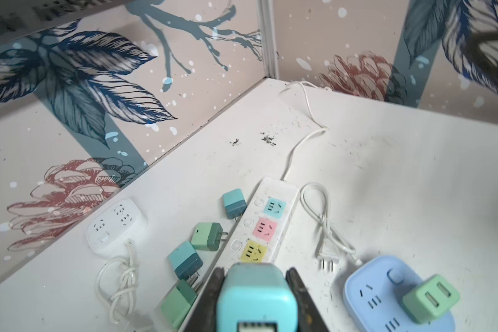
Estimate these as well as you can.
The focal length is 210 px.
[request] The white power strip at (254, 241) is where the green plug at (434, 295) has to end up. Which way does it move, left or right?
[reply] Left
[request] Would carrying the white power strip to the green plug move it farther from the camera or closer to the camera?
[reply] Closer
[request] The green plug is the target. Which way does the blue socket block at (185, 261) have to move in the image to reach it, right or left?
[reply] Right
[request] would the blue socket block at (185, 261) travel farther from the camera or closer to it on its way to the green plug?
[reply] Closer
